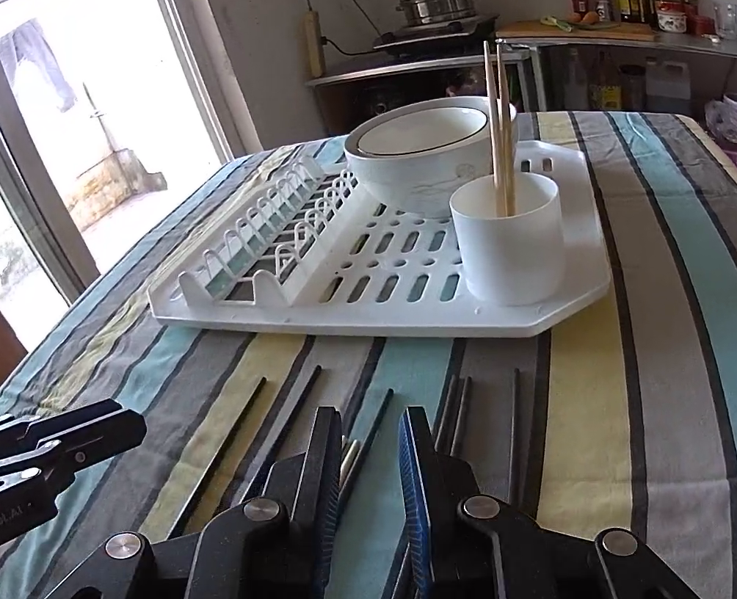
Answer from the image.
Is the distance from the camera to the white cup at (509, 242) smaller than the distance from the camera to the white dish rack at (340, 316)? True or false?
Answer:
true
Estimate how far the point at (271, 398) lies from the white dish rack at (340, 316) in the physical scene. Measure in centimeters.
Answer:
7.3 centimeters
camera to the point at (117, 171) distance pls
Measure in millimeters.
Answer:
3407 millimeters
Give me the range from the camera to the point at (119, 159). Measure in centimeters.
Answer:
337.9 centimeters
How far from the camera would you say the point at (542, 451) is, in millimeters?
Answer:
199 millimeters
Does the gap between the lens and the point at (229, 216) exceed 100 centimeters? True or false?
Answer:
false
